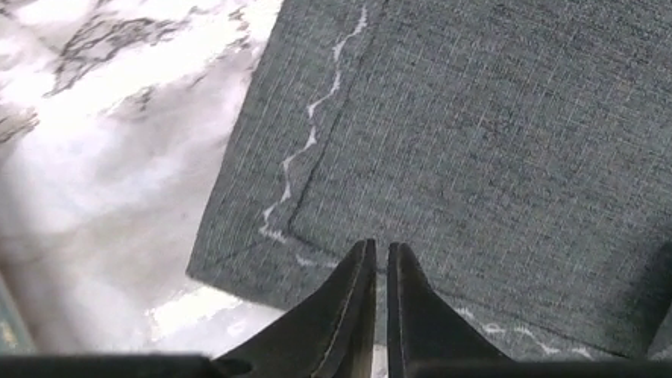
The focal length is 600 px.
the cloth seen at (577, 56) forward distance from tips along the gripper's pointing direction = 6.9 centimetres
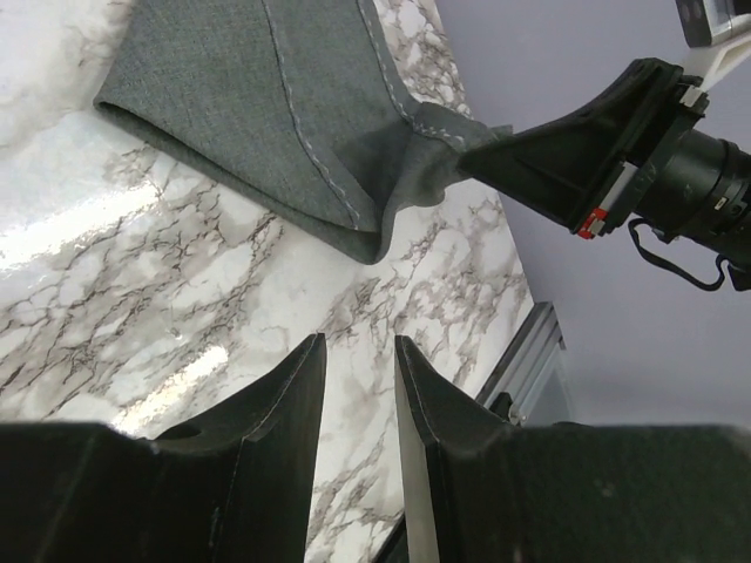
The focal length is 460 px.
the cloth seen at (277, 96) forward distance from tips along the gripper's pointing direction = 26.1 centimetres
